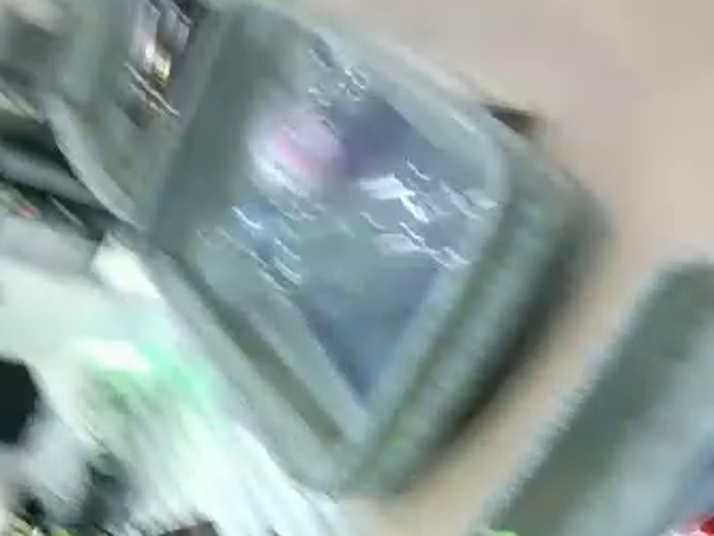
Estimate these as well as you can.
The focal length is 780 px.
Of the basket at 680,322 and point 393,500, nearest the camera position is the basket at 680,322.
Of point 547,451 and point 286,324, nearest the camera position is point 547,451.
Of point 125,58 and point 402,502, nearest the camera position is point 402,502.
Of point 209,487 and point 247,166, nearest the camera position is point 247,166.
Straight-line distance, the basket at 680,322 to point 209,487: 0.617 m.
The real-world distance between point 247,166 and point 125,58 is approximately 0.322 m.
